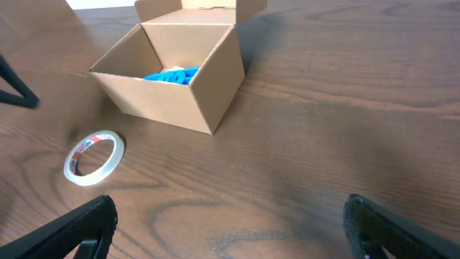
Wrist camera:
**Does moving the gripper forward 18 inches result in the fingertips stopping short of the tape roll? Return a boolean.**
false

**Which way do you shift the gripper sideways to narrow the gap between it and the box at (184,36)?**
left

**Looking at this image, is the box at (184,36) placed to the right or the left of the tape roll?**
right

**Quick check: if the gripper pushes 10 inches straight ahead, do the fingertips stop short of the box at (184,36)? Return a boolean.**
true

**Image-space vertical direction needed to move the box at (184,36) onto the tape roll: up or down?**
down

